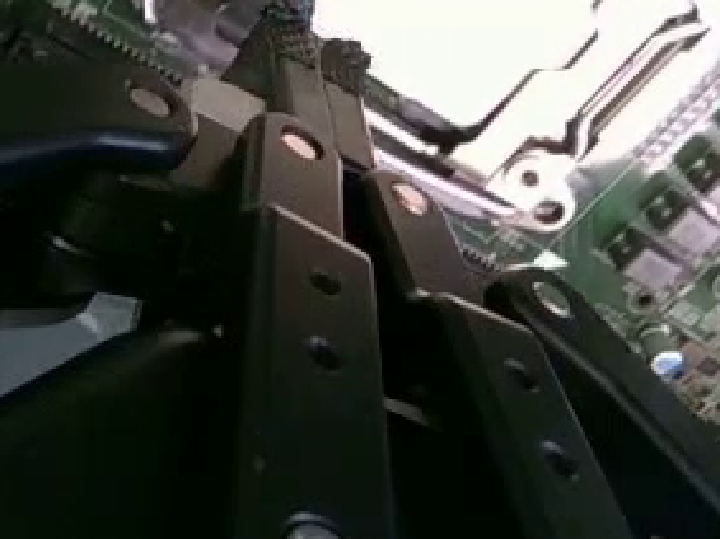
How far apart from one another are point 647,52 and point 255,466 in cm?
12.7

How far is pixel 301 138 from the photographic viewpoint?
0.398ft

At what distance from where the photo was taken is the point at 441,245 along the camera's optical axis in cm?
12.0

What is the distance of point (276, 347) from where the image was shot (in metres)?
0.082

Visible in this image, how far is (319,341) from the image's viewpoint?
8.6 centimetres

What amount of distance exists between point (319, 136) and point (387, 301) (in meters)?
0.026

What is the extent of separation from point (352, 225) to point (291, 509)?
57mm

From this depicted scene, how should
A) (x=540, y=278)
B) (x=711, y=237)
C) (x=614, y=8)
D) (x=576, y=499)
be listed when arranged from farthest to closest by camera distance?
(x=711, y=237) → (x=614, y=8) → (x=540, y=278) → (x=576, y=499)

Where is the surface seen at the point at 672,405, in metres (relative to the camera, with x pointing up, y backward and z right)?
(-0.014, -0.115, 0.033)

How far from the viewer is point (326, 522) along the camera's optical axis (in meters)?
0.069

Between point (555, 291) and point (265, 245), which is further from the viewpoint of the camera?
point (555, 291)

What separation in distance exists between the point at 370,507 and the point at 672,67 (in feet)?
0.416

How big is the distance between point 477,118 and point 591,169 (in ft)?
0.097

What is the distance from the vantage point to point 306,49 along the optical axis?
0.483 ft

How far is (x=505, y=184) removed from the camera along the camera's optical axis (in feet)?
0.608

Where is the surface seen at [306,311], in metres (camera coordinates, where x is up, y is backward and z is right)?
(-0.003, -0.088, -0.005)

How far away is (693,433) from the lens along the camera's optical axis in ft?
0.366

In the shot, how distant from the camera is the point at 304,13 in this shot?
0.516 feet

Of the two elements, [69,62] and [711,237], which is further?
[711,237]

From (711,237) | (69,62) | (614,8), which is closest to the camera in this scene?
(69,62)

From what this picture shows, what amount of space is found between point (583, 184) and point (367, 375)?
0.389 feet

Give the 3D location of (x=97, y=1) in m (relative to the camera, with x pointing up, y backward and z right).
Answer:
(0.044, -0.159, -0.043)

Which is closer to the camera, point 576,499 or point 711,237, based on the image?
point 576,499
